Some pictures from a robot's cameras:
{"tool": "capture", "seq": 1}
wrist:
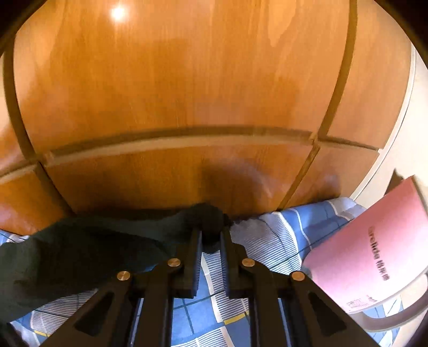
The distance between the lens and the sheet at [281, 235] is 10 inches.
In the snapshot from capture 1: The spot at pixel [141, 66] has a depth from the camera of 4 inches.
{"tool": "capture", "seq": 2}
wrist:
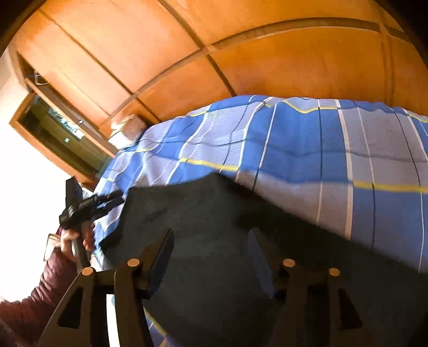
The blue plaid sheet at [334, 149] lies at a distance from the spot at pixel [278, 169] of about 4 inches.
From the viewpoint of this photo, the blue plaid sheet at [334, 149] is 8 inches away.
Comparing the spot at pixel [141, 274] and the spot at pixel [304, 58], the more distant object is the spot at pixel [304, 58].
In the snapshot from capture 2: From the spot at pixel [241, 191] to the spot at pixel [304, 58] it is 11 inches.
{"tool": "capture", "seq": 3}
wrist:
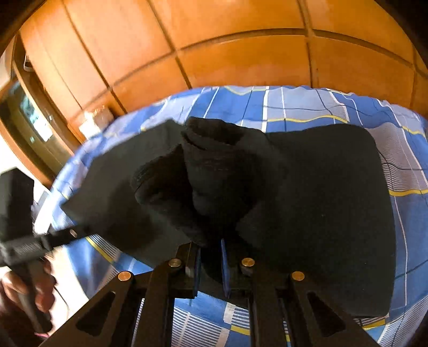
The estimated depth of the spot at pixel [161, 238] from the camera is 6 inches.
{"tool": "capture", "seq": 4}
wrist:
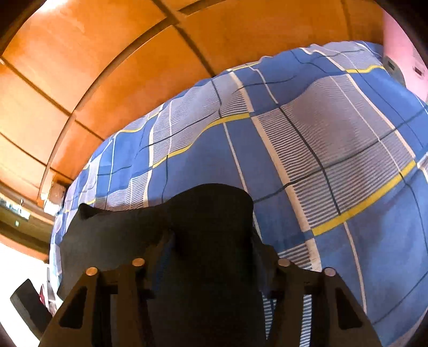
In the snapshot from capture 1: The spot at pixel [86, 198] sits 7 inches from the camera.
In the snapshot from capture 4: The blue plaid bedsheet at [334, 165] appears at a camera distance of 5 inches.
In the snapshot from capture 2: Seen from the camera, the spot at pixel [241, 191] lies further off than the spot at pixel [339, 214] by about 3 inches.
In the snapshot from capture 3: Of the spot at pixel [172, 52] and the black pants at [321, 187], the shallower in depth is the black pants at [321, 187].
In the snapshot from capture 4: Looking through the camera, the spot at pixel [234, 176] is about 7 inches away.
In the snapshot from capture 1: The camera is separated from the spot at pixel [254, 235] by 10 inches.
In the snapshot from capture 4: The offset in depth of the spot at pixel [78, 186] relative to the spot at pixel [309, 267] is 13 inches.
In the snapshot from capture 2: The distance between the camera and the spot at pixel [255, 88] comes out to 13 inches.
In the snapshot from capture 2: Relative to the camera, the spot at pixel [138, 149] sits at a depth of 21 inches.
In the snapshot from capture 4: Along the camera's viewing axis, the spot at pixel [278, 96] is 7 inches out.
